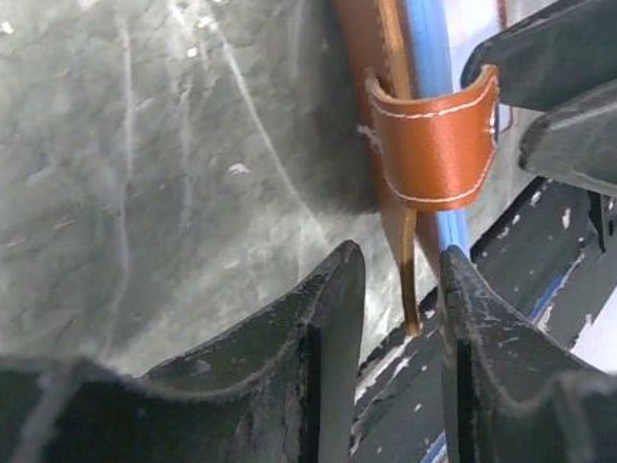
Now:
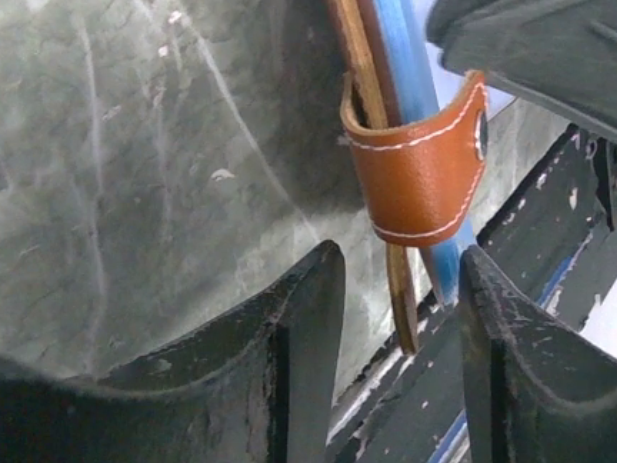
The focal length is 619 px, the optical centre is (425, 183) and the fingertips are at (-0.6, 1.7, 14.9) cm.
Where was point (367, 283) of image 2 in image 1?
[368, 284]
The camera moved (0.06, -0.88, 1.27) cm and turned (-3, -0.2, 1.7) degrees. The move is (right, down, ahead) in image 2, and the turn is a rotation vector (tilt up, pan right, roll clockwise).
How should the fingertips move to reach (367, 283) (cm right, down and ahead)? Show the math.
Same point in image 1: (368, 284)
Lens distortion: small
With the camera's turn undone = (368, 284) rotated by (3, 0.2, -1.7) degrees = (373, 253)
Parallax in y = 253 - 283 = -30 px
Pixels from centre = 253 - 183 = 70 px
Depth = (focal length × move down - pixels from centre × move ahead) / parallax = (619 × (-0.88) - 70 × 1.27) / (-30) = (-544.72 - 88.9) / (-30) = -633.62 / (-30) = 21.1 cm
Right of the camera = (x - centre x) × depth / focal length = (367 - 425) × 21.1 / 619 = -2.0 cm
Down from the camera = (y - centre y) × depth / focal length = (283 - 183) × 21.1 / 619 = 3.4 cm
Offset = (right, down, depth) - fingertips = (-2.0, 3.4, 21.1) - (-0.6, 1.7, 14.9) = (-1.4, 1.7, 6.2) cm
Between the fingers? no
